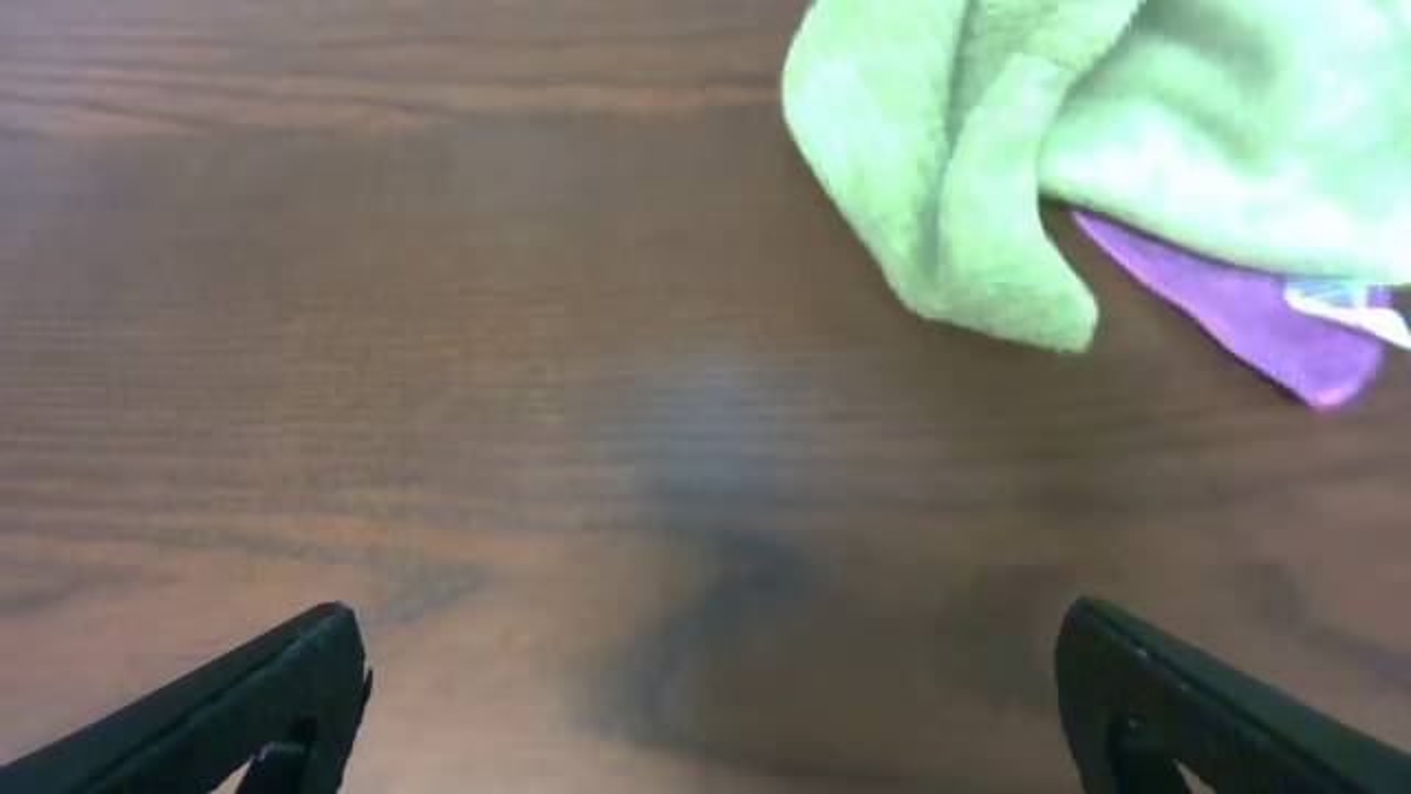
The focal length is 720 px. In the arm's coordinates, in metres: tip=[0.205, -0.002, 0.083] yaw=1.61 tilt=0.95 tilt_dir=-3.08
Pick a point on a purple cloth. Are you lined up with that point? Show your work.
Purple cloth: pixel (1315, 356)
Spot straight below the gripper: (713, 726)
Gap right in the picture ~ 0.179 m
Gap up in the picture ~ 0.099 m
Picture right, in the arm's axes = (cos(yaw), sin(yaw)) = (cos(1.61), sin(1.61)) = (-0.039, 0.999)
Picture up, in the arm's axes = (-sin(yaw), cos(yaw)) = (-0.999, -0.039)
Move = gap right * picture right + gap up * picture up = 0.179 * (-0.039, 0.999) + 0.099 * (-0.999, -0.039) = (-0.106, 0.175) m
Target = tip + move = (0.205, -0.002) + (-0.106, 0.175) = (0.099, 0.173) m
Distance to move = sqrt((-0.106)**2 + 0.175**2) = 0.205 m
Lined up (within 0.02 m)? 0.205 >= 0.02, so no
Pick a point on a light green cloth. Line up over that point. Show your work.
Light green cloth: pixel (1202, 117)
Spot straight below the gripper: (713, 726)
Gap right in the picture ~ 0.154 m
Gap up in the picture ~ 0.169 m
Picture right, in the arm's axes = (cos(yaw), sin(yaw)) = (cos(1.61), sin(1.61)) = (-0.039, 0.999)
Picture up, in the arm's axes = (-sin(yaw), cos(yaw)) = (-0.999, -0.039)
Move = gap right * picture right + gap up * picture up = 0.154 * (-0.039, 0.999) + 0.169 * (-0.999, -0.039) = (-0.175, 0.147) m
Target = tip + move = (0.205, -0.002) + (-0.175, 0.147) = (0.030, 0.145) m
Distance to move = sqrt((-0.175)**2 + 0.147**2) = 0.229 m
Lined up to begin with (within 0.02 m)? 0.229 >= 0.02, so no
